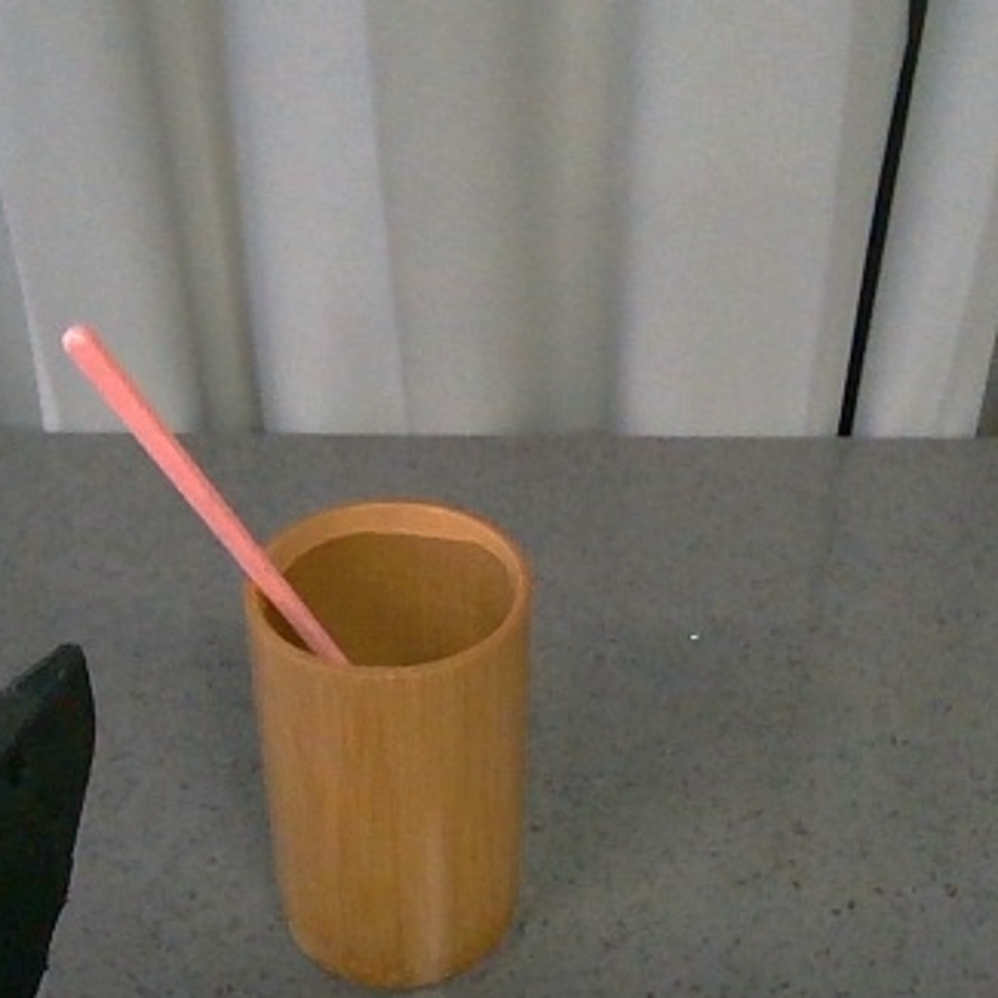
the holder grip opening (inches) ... 3.0
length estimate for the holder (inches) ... 5.8
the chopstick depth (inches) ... 12.7
